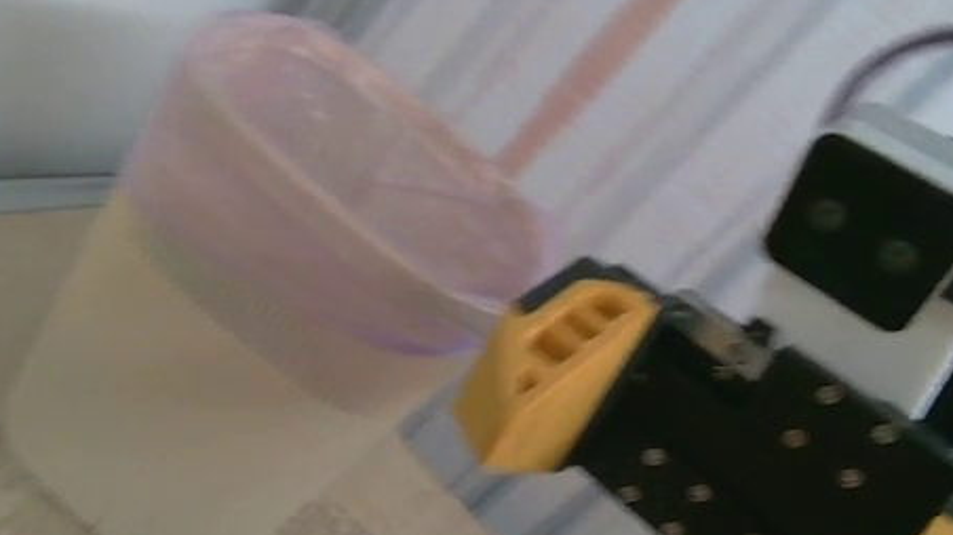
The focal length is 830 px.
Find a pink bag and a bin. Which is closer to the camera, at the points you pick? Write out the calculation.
Pink bag: at (336, 213), depth ≈ 39.4 cm
Bin: at (180, 424), depth ≈ 47.6 cm
Compare the depths: 39.4 < 47.6
Answer: pink bag
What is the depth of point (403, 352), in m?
0.436
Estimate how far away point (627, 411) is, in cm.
24.5
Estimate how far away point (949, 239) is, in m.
0.184
